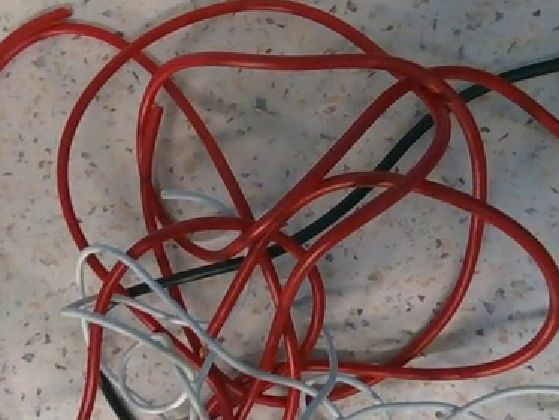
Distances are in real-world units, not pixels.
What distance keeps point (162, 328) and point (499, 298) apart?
0.311ft

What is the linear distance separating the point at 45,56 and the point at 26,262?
65mm

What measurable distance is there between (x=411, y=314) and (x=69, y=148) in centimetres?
11.2

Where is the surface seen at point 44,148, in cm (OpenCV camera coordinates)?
(-7.4, -1.9, 18.0)

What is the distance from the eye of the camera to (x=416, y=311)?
0.538 feet

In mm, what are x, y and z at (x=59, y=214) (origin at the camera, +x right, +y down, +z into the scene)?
(-70, 1, 180)

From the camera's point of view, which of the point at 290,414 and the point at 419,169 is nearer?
the point at 419,169

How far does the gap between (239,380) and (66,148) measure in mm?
88

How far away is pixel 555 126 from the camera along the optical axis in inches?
6.11

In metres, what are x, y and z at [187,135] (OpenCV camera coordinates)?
(-0.027, -0.022, 0.173)

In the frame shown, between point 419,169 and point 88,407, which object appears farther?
point 88,407

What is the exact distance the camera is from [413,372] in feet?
0.53

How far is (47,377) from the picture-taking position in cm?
18.2

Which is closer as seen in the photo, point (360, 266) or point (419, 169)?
point (419, 169)

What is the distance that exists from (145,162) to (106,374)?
6.8 cm

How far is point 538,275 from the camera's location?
0.522 feet

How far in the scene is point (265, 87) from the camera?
169 millimetres

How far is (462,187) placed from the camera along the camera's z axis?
0.16m

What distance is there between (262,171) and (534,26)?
78 millimetres

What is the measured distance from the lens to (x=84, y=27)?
0.17m

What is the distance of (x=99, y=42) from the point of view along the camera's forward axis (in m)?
0.18
